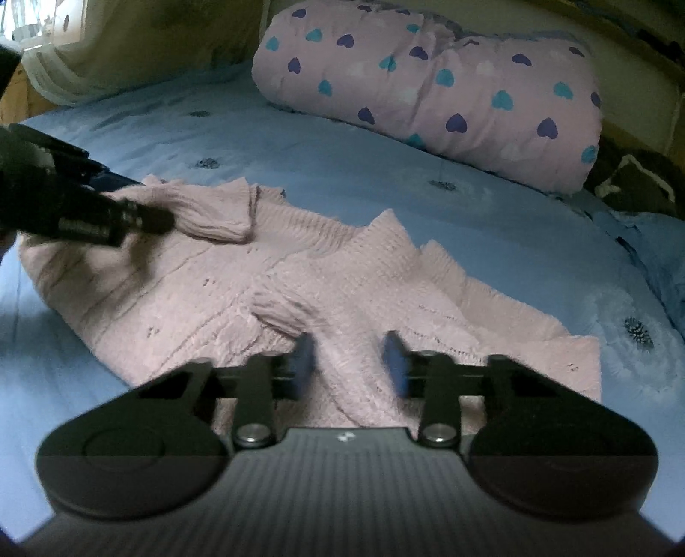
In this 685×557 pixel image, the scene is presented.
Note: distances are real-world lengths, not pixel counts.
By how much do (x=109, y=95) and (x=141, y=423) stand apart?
1.19 m

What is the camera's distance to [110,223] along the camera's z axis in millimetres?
135

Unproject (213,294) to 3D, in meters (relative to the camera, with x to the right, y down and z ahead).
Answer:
(-0.069, 0.015, 0.154)

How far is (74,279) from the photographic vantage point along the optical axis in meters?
0.14

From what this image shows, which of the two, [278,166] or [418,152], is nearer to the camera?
[278,166]

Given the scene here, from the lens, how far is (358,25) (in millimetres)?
584

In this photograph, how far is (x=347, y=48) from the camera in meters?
0.59

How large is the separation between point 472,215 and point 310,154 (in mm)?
269

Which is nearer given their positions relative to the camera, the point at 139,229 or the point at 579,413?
the point at 579,413

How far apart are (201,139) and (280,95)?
0.33 m

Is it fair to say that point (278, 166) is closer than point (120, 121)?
Yes

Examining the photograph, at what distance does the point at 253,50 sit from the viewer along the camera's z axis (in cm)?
123.3

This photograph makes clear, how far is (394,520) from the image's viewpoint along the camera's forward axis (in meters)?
0.04

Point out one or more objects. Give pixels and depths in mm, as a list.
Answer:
- pink knitted sweater [265, 274]: 165 mm

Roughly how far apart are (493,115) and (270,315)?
0.57m

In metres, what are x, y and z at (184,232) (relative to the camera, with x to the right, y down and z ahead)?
(-0.117, -0.024, 0.206)

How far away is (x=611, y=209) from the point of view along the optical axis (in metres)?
0.66

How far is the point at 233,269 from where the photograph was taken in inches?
6.80
